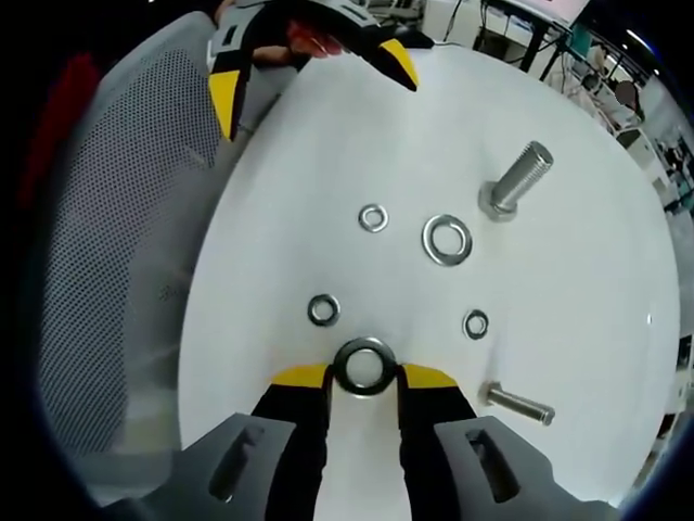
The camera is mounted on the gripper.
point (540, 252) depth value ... 0.137 metres.
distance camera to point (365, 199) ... 0.151 metres.
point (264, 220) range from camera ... 0.150 metres.
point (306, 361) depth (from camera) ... 0.124 metres.
